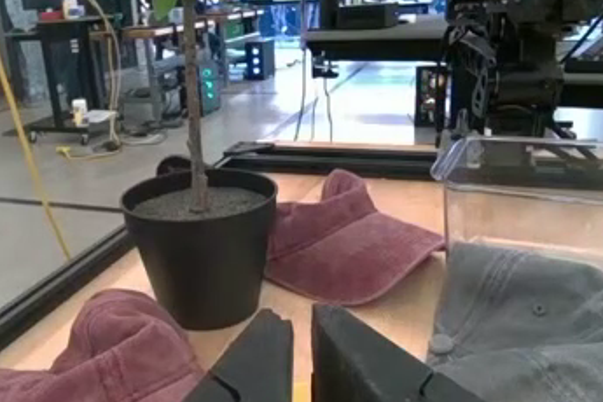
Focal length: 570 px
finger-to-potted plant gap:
32.5 cm
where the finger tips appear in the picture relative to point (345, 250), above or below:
below
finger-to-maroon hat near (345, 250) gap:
36.5 cm
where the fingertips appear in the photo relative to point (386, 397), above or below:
above
